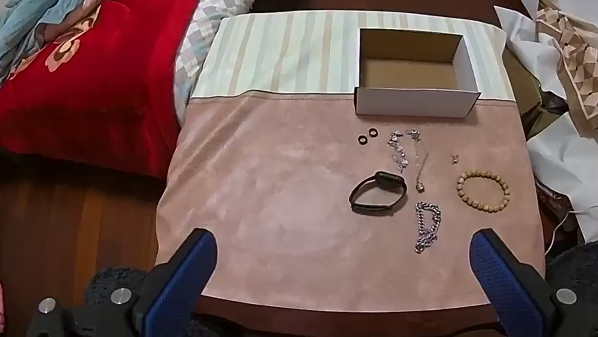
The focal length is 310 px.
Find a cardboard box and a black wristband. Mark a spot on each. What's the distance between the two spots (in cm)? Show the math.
Cardboard box: at (410, 72), depth ≈ 50.8 cm
Black wristband: at (388, 181), depth ≈ 39.8 cm
Difference in the image plane ≈ 17.8 cm
Depth difference = 50.8 − 39.8 = 11.0 cm
Distance = √(difference in the image plane² + depth difference²) = √(17.8² + 11.0²) = 20.9 cm
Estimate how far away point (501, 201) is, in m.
0.404
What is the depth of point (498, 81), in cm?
50.3
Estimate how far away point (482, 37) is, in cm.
55.4
